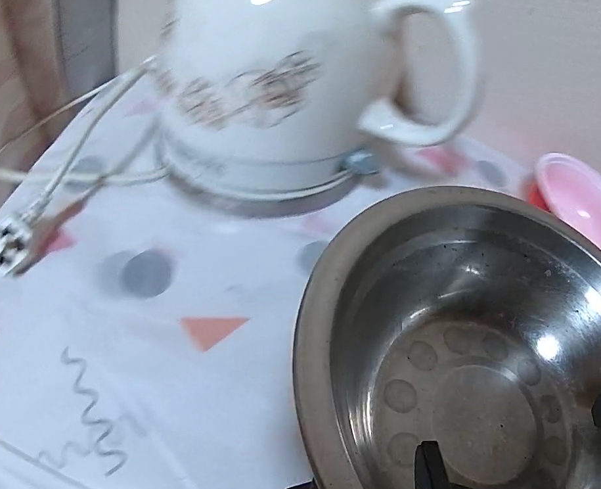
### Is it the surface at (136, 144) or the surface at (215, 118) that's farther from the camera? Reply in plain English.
In this photo, of the surface at (136, 144) and the surface at (215, 118), the more distant one is the surface at (136, 144).

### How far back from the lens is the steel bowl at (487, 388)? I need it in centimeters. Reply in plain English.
The depth of the steel bowl at (487, 388) is 15.4 cm.

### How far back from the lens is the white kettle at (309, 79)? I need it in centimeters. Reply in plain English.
The z-distance from the camera to the white kettle at (309, 79) is 18.7 cm.

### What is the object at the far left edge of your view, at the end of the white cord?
It's an electrical plug.

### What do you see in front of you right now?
I see a table with a patterned white cover, holding a floral white electric kettle, a shiny metal bowl and part of something pink at the right edge, with a plug and cord on the left.

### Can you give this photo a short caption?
A white kettle and a steel bowl on a patterned tablecloth.

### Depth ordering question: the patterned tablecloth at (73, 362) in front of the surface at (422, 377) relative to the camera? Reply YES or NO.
NO

